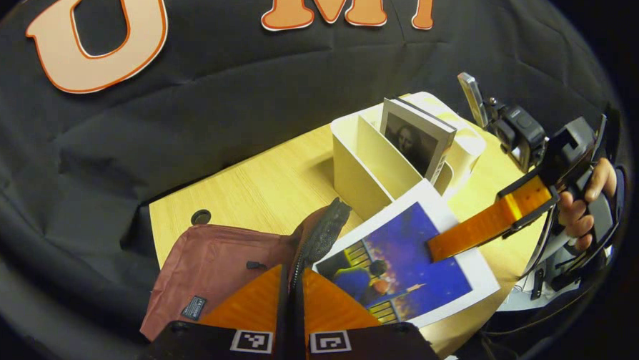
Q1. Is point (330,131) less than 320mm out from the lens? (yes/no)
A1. no

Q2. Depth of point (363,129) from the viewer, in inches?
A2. Estimated at 19.4in.

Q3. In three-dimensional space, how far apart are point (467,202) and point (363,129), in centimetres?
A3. I get 35.8cm.

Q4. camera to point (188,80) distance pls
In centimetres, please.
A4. Close to 33.8cm.

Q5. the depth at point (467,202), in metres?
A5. It's 0.521m away.

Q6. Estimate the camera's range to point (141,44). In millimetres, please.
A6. I'd say 222mm.

